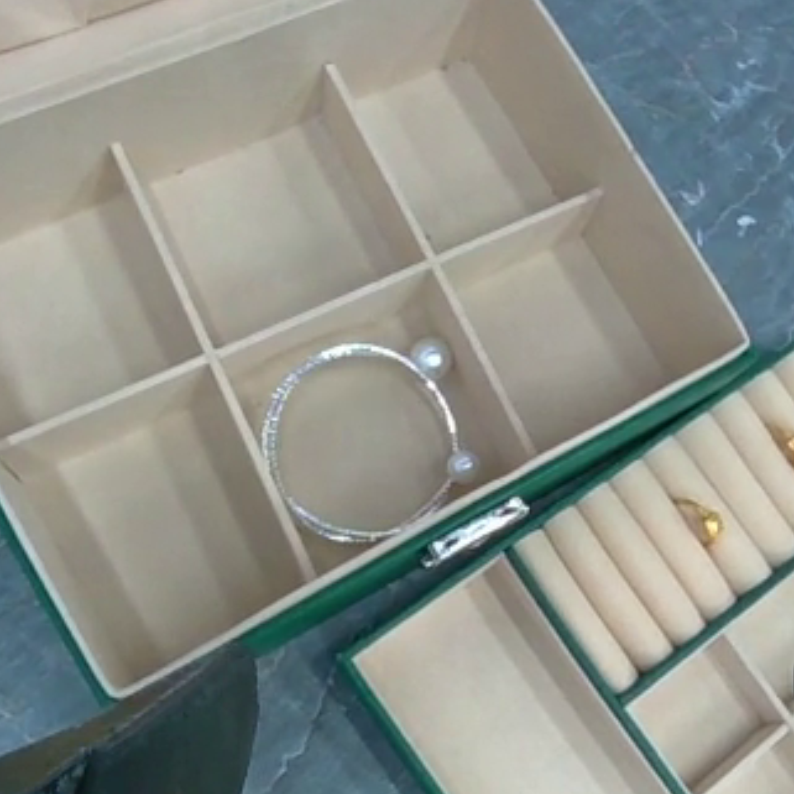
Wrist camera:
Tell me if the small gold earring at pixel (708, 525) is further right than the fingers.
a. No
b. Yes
b
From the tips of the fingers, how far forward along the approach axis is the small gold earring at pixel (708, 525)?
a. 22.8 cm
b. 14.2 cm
b
